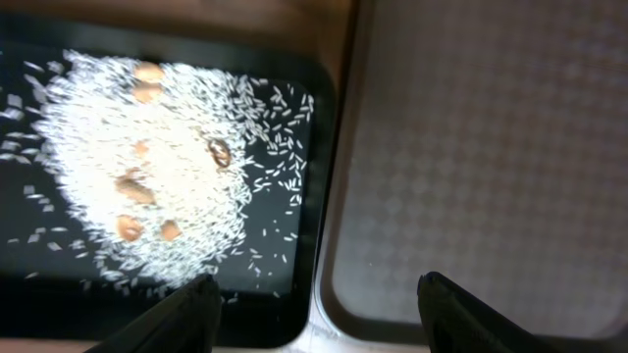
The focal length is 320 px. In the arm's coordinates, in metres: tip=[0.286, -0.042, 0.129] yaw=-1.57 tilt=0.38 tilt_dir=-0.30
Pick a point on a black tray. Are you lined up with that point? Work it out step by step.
Black tray: at (55, 313)
Going straight down, the gripper lands at: (291, 205)
Error right in the picture: about -0.155 m
Error up in the picture: about -0.068 m
Picture right, in the arm's axes = (cos(yaw), sin(yaw)) = (cos(-1.57), sin(-1.57)) = (0.001, -1.000)
Picture up, in the arm's axes = (-sin(yaw), cos(yaw)) = (1.000, 0.001)
Move = error right * picture right + error up * picture up = -0.155 * (0.001, -1.000) + (-0.068) * (1.000, 0.001) = (-0.068, 0.155) m
Goal = tip + move = (0.286, -0.042) + (-0.068, 0.155) = (0.218, 0.113) m
Distance to move = sqrt((-0.068)^2 + 0.155^2) = 0.169 m
Lined up (within 0.02 m)? 0.169 >= 0.02, so no
